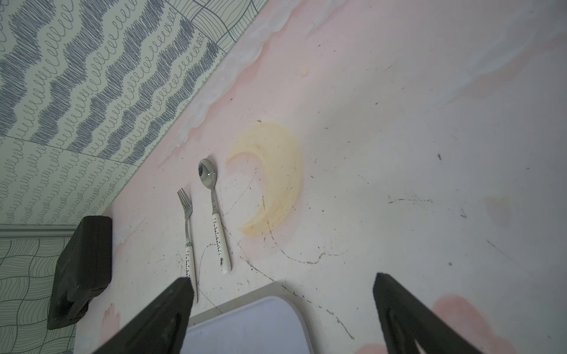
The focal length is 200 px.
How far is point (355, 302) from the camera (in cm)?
17.6
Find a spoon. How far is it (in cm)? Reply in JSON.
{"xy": [207, 173], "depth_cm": 33.0}
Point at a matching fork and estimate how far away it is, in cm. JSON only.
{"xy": [186, 202], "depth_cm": 37.3}
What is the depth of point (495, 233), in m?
0.136
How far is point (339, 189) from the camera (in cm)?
20.7
